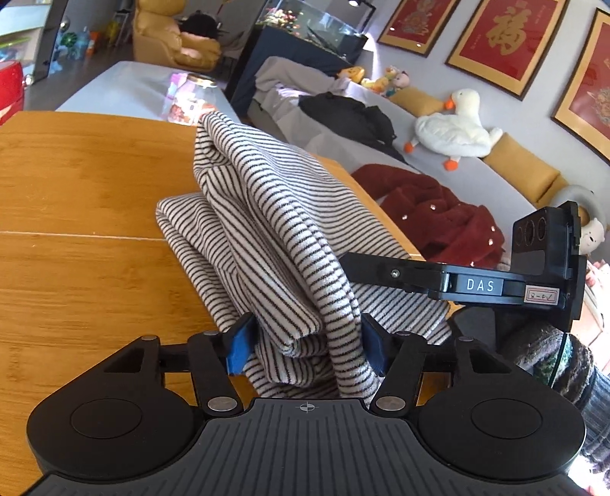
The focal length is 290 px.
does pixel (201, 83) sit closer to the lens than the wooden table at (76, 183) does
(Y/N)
N
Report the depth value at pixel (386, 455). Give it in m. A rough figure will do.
Depth: 0.05 m.
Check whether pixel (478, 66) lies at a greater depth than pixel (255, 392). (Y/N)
Y
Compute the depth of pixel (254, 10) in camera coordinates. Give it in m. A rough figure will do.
It's roughly 3.83 m from the lens.
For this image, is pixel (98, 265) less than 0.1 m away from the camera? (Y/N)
N
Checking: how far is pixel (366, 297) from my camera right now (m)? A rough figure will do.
The camera is 0.17 m from pixel (366, 297).
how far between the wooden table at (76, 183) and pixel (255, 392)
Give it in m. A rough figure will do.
Looks like 0.23 m.
